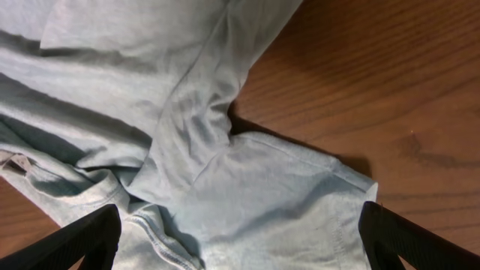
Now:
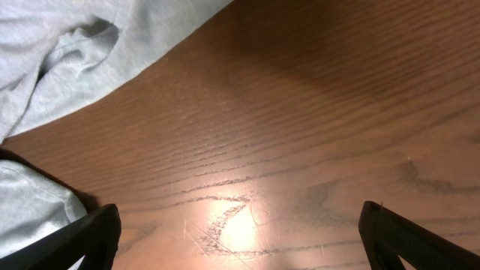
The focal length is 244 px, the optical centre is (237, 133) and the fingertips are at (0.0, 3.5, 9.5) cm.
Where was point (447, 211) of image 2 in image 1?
[448, 186]
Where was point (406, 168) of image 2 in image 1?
[409, 142]
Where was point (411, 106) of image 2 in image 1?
[416, 77]
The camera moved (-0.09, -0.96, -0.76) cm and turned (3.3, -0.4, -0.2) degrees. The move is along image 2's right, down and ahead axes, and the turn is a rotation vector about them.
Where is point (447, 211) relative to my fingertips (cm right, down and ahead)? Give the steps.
In image 1: (448, 186)
Lens distortion: small
With the camera's turn undone = (448, 186) rotated by (-3.3, 0.4, 0.2) degrees = (454, 202)
Shift in y = 202 - 211 = -9 px, too small to triangulate
Depth by eye ≈ 18.7 cm
Right of the camera ≈ 16.3 cm
Down from the camera ≈ 6.0 cm
From the fingertips = (right, down, depth) - fingertips = (16.3, 6.0, 18.7) - (0.0, 3.5, 9.5) = (16.3, 2.5, 9.2) cm
Would closing now pinch that exact spot? no
